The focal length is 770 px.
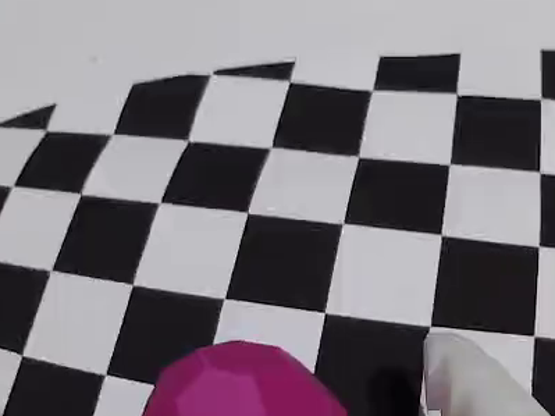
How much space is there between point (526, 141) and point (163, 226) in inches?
3.19

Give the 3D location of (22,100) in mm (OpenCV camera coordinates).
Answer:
(-70, -29, 194)

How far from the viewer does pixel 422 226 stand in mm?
152

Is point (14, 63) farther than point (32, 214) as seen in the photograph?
Yes

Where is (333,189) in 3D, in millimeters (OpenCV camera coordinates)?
(12, -4, 161)

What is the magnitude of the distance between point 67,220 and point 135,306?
0.099 feet

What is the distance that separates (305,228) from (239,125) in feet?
0.111

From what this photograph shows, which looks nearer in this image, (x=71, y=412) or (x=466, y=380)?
(x=466, y=380)

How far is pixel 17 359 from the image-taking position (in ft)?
0.480

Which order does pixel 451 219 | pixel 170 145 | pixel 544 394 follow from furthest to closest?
pixel 170 145
pixel 451 219
pixel 544 394

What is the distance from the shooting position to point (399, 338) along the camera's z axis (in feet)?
0.454

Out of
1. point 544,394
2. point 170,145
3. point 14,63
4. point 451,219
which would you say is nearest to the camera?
point 544,394

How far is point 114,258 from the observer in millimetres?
159

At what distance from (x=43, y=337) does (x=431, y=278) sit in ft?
0.262

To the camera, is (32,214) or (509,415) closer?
(509,415)

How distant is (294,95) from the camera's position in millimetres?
180

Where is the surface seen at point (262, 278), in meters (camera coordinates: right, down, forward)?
(-0.003, 0.014, 0.150)

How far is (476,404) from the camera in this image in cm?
9.5

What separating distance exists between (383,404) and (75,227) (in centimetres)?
7.8

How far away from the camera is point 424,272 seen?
14.6 cm

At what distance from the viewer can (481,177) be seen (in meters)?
0.157

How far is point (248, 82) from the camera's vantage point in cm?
18.4

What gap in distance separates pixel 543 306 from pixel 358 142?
5.6 centimetres
